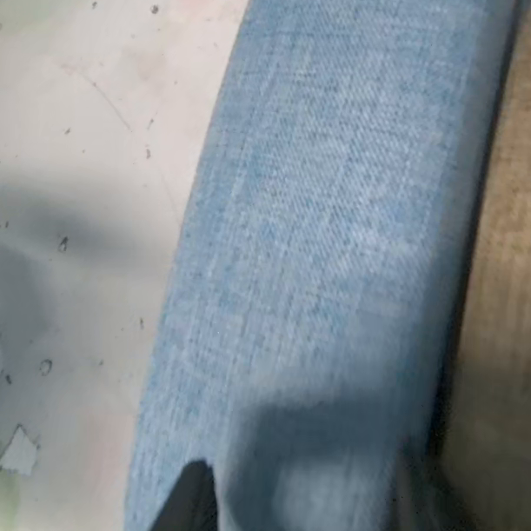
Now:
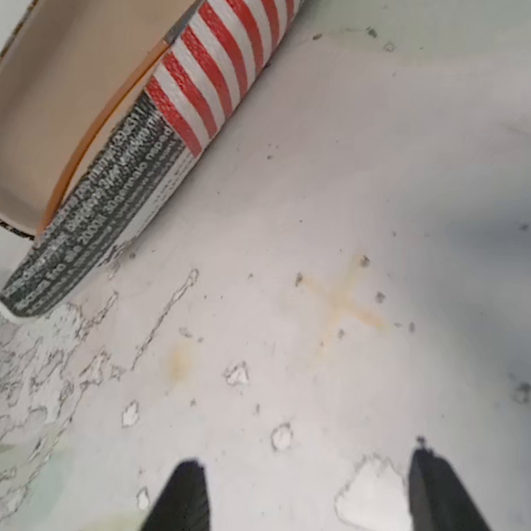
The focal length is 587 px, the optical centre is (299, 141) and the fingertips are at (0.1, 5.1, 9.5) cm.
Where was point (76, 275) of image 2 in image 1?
out of view
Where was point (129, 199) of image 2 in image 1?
out of view
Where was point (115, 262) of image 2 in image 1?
out of view
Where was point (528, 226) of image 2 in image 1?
[70, 130]
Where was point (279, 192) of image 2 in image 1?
out of view
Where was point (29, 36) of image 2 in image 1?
out of view
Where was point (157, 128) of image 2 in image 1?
out of view
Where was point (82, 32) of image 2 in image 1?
out of view
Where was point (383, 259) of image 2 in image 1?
out of view
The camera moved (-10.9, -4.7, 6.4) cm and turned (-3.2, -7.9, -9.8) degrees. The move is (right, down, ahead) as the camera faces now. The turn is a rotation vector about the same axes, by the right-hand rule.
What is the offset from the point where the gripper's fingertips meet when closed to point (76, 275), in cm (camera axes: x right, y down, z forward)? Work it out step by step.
Match in image 1: out of view, so can't triangulate
Depth by eye ≈ 18.0 cm
Right of the camera ≈ -6.9 cm
Down from the camera ≈ 3.8 cm
From the fingertips = (right, down, depth) - fingertips = (-6.9, 3.8, 18.0) - (0.1, 5.1, 9.5) = (-7.0, -1.3, 8.5) cm
If I closed now, would that point be between the fingertips? no
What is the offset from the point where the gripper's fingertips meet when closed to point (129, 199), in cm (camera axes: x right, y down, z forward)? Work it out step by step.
Match in image 1: out of view, so can't triangulate
Depth by eye ≈ 17.1 cm
Right of the camera = (x - centre x) · depth / focal length = (129 - 299) · 17.1 / 587 = -5.0 cm
Down from the camera = (y - centre y) · depth / focal length = (199 - 141) · 17.1 / 587 = 1.7 cm
From the fingertips = (right, down, depth) - fingertips = (-5.0, 1.7, 17.1) - (0.1, 5.1, 9.5) = (-5.1, -3.4, 7.6) cm
If I closed now, would that point be between the fingertips? no
